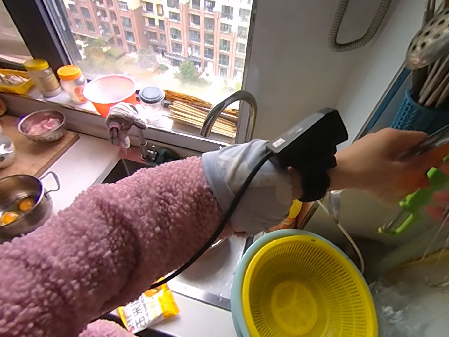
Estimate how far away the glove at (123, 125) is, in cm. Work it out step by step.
Endpoints: (108, 111), (129, 145)
True size: about 11.9 cm
Apparent size = sqrt((129 - 108)^2 + (145 - 111)^2) = 40 px
Focal length: about 240 px
Distance = focal length * true size / apparent size = 240 * 11.9 / 40 = 71.4 cm
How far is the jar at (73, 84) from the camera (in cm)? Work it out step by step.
Endpoints: (67, 64), (80, 104)
True size: about 15.9 cm
Apparent size = sqrt((80 - 67)^2 + (104 - 64)^2) = 42 px
Distance = focal length * true size / apparent size = 240 * 15.9 / 42 = 90.9 cm
